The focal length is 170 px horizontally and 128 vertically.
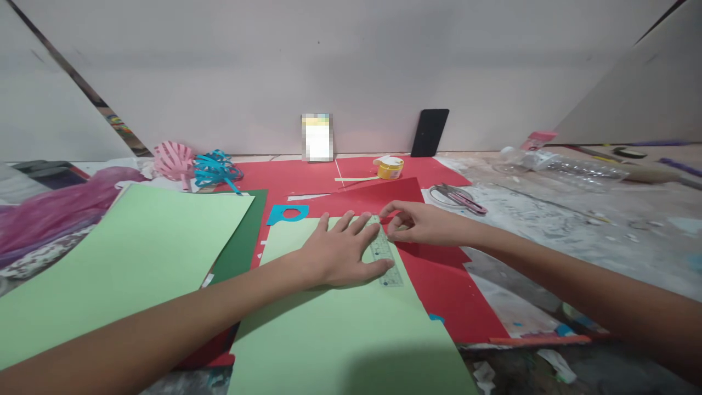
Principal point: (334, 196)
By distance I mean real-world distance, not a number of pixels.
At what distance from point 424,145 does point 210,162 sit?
57.7 cm

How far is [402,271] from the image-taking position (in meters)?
0.235

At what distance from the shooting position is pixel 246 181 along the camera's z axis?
1.406 feet

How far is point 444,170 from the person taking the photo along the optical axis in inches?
18.26

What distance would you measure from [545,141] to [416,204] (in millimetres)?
397

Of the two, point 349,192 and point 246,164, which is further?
point 246,164

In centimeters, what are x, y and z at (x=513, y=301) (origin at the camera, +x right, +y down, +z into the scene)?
(21.2, 16.6, 20.6)

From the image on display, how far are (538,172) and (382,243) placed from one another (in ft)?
1.678

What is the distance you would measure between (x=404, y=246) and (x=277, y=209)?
0.239m

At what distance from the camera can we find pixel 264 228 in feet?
0.977

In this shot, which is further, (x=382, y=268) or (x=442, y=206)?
(x=442, y=206)

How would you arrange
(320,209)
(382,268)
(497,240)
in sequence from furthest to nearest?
(320,209)
(382,268)
(497,240)

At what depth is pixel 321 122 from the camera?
18.52 inches

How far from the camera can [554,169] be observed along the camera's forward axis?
0.420 meters

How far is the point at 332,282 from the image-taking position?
19.8 cm

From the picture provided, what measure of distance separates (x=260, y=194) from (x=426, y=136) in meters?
0.487

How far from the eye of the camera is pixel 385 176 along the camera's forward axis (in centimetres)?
41.8

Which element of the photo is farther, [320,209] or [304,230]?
[320,209]

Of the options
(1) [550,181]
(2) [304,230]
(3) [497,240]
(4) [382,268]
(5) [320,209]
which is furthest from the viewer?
(1) [550,181]

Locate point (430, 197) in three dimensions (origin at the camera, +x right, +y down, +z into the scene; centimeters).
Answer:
(20.1, 0.2, 36.6)

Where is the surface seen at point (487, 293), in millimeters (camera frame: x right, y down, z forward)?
(187, 158, 212)

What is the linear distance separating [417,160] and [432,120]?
0.141 metres

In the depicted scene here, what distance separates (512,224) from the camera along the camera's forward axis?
305mm
